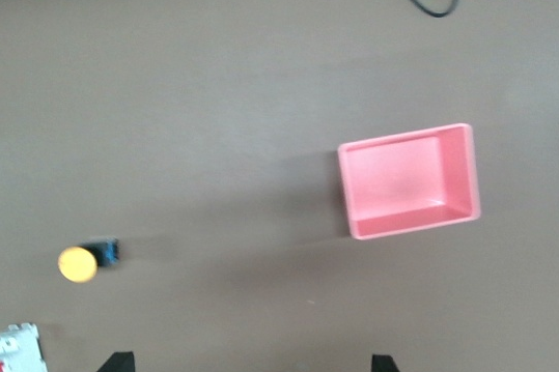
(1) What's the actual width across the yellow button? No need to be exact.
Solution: 4 cm
